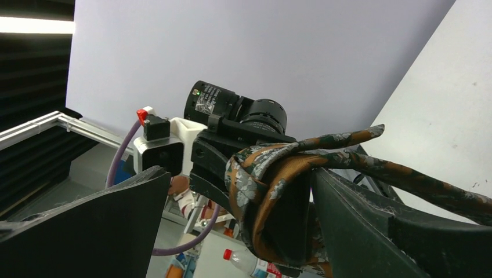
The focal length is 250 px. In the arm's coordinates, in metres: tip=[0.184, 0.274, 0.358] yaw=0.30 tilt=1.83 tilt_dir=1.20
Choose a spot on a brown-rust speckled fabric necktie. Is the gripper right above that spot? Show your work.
Brown-rust speckled fabric necktie: pixel (281, 160)
Spot straight below the gripper: (255, 176)
Offset right in the picture ≈ 0.013 m
Offset up in the picture ≈ 0.006 m
Picture right, in the arm's axes = (cos(yaw), sin(yaw)) = (cos(0.30), sin(0.30)) = (0.955, 0.296)
Picture up, in the arm's axes = (-sin(yaw), cos(yaw)) = (-0.296, 0.955)
Move = offset right × picture right + offset up × picture up = 0.013 × (0.955, 0.296) + 0.006 × (-0.296, 0.955) = (0.011, 0.010) m
Goal = tip + move = (0.184, 0.274) + (0.011, 0.010) = (0.195, 0.284) m
Length of the move = √(0.011² + 0.010²) = 0.015 m
Lined up (within 0.02 m)? 0.015 < 0.02, so yes
